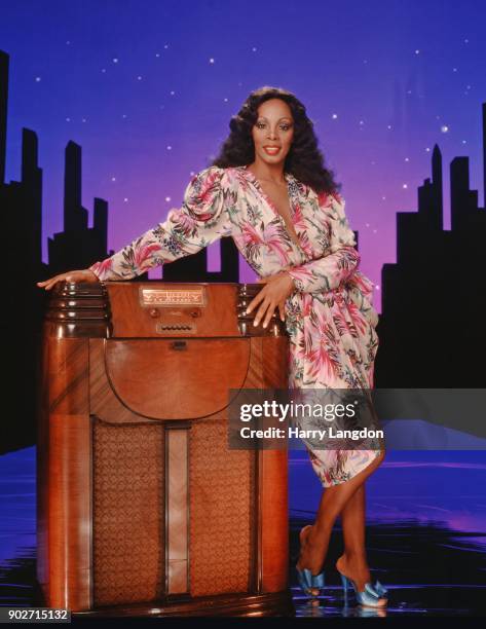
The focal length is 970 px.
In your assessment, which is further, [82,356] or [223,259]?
[223,259]

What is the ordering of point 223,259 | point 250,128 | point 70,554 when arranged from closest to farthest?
point 70,554, point 250,128, point 223,259

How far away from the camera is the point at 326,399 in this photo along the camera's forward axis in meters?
2.71

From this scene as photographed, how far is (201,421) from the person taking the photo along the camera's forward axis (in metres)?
2.49

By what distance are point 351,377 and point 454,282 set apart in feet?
9.41

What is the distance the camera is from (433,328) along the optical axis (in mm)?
5508

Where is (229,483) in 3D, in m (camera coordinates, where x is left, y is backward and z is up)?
(0.03, -2.52, -0.44)

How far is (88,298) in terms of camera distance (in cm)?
241

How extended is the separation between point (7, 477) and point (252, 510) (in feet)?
8.17

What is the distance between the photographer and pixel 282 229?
2.76m

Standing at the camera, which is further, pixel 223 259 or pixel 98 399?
pixel 223 259

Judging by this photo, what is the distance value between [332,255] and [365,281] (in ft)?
0.79

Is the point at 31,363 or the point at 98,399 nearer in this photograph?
the point at 98,399

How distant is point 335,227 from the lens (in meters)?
2.84

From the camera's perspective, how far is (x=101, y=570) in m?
2.41

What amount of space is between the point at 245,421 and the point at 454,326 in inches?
127

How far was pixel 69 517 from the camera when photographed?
2.37m

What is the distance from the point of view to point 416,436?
570 centimetres

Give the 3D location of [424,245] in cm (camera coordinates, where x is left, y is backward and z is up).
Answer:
(-103, -550, 39)

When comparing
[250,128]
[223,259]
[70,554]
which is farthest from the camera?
[223,259]

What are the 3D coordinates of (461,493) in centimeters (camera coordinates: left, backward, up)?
(-97, -430, -79)

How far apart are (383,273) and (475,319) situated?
59 centimetres

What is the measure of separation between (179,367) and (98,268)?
17.2 inches
